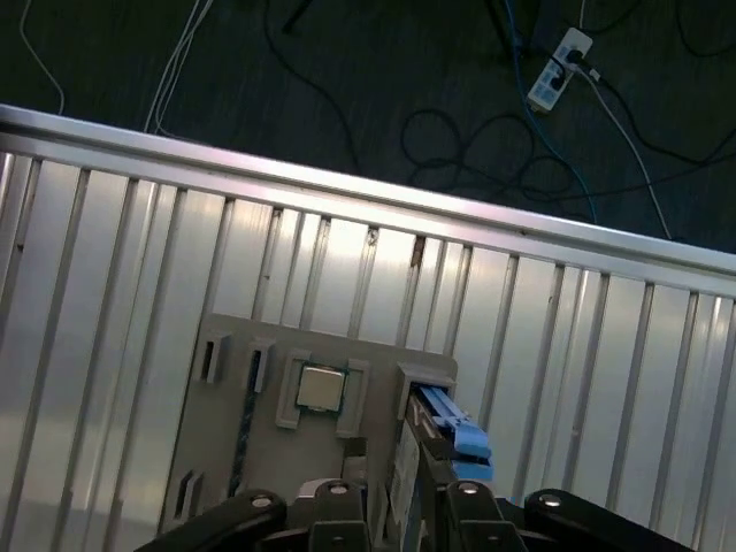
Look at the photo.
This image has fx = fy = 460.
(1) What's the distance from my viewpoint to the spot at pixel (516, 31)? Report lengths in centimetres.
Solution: 123.8 cm.
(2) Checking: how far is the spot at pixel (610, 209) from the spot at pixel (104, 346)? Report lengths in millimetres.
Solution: 1290 mm.
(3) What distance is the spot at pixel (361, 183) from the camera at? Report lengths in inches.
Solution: 14.9 in.
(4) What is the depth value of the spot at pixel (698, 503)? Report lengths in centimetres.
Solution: 38.2 cm.
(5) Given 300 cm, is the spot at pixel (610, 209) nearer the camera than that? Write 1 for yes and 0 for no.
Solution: 1
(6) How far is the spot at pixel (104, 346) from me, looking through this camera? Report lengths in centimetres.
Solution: 36.5 cm.
